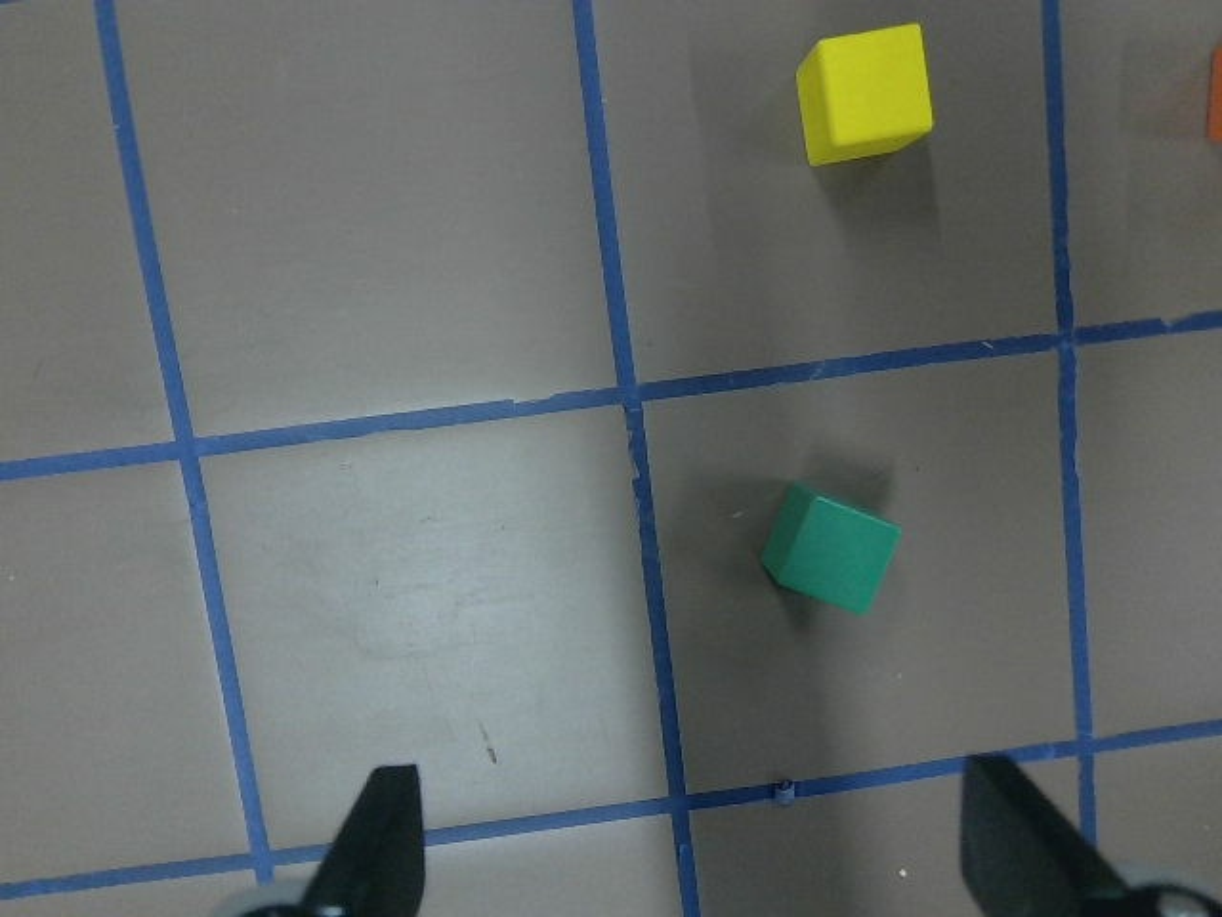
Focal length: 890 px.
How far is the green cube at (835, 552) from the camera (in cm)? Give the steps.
Actual span ~ 5.9 cm
Edge pixels: (774, 528), (882, 572)
Apparent span = sqrt((882 - 774)**2 + (572 - 528)**2) = 117 px
Distance = focal length * actual span / apparent span = 890 * 5.9 / 117 = 44.9 cm
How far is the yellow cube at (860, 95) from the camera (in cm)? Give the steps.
Actual span ~ 6.0 cm
Edge pixels: (801, 105), (927, 84)
Apparent span = sqrt((927 - 801)**2 + (105 - 84)**2) = 128 px
Distance = focal length * actual span / apparent span = 890 * 6.0 / 128 = 41.7 cm
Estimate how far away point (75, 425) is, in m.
0.466
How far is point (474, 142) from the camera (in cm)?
44.8
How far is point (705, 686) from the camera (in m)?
0.506
